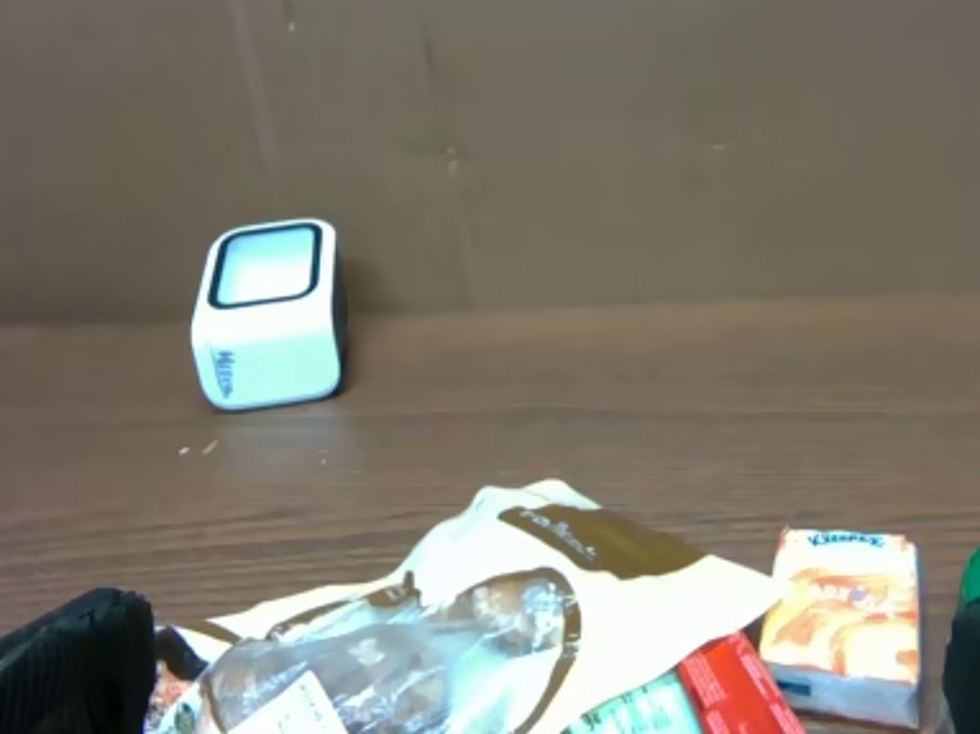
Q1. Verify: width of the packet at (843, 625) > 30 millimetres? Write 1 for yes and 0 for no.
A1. 1

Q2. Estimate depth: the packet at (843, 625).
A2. 293 millimetres

